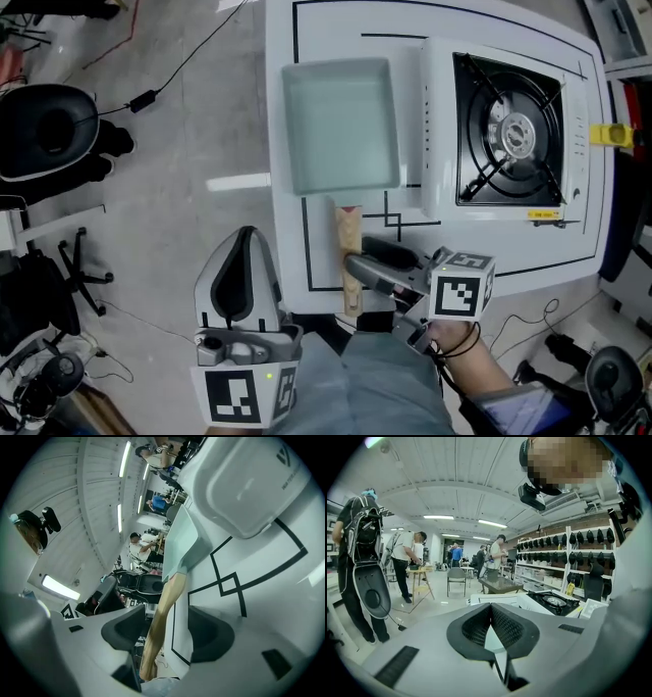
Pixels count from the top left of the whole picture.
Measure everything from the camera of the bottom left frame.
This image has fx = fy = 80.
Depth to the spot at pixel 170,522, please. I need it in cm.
497.1 centimeters
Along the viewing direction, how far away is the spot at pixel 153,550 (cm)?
218.5 centimeters
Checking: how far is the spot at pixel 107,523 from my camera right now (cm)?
248.3 centimeters
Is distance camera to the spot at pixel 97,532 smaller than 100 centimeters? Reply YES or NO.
NO
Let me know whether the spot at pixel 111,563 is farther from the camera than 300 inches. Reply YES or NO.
NO
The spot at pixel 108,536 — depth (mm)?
2881 millimeters
